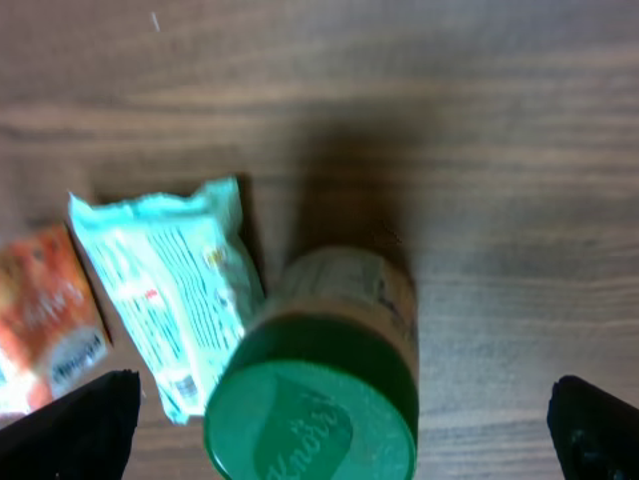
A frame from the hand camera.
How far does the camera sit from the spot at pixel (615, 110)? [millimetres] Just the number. 150
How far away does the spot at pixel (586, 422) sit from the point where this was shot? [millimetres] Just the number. 78
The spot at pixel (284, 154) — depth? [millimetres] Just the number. 182
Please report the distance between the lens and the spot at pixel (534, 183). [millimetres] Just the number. 165
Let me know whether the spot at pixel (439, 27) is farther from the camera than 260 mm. no
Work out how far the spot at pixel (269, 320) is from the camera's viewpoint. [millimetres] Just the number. 139
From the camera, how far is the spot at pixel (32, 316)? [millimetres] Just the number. 197
